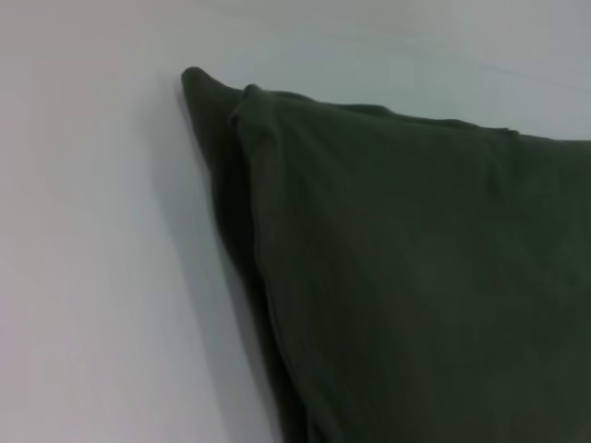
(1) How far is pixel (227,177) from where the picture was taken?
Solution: about 27.6 cm
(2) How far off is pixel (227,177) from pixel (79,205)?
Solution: about 7.3 cm
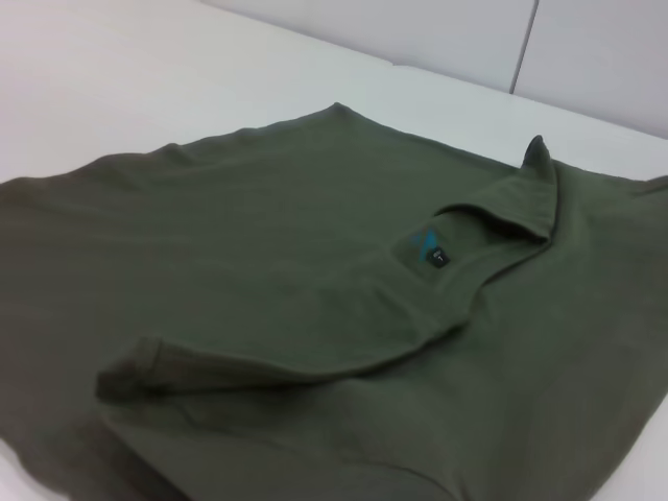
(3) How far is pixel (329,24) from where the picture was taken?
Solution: about 105.9 cm
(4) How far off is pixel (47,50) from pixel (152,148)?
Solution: about 32.9 cm
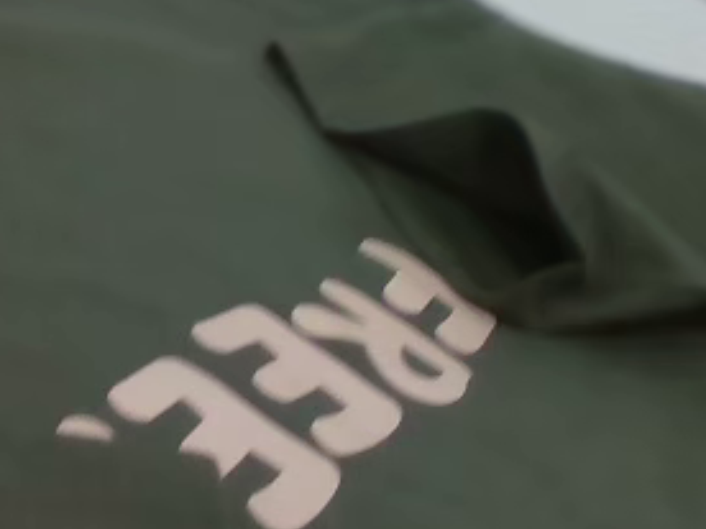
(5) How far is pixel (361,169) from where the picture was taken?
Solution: about 51.1 cm
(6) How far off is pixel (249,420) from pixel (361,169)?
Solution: about 15.8 cm
